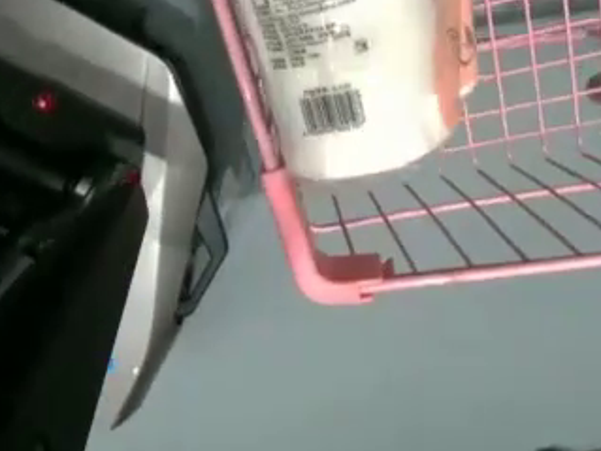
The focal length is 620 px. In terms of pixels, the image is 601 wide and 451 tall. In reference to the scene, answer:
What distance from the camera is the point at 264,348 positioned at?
1235 mm

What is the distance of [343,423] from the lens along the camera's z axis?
132.8cm

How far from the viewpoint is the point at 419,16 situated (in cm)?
25.3

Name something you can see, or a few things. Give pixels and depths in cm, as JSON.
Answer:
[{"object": "white pack", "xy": [334, 23], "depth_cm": 24.2}]

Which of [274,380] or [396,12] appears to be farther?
[274,380]

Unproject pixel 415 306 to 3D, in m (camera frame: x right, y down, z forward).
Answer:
(0.225, 0.157, 1.187)

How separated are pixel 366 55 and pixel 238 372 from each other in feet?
3.588

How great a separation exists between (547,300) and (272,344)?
545 mm

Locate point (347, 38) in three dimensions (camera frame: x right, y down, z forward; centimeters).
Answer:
(1.9, -7.4, 24.5)

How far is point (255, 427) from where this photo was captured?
1.336 m

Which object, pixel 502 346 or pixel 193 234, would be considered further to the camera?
pixel 502 346

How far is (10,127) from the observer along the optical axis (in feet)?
2.732

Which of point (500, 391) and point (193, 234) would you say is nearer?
point (193, 234)

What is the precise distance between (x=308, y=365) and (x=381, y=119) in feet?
3.436

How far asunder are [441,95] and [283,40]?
0.245 ft

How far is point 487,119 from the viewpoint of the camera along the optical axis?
1.008 meters

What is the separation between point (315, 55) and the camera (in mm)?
249

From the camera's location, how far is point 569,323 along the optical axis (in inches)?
47.39
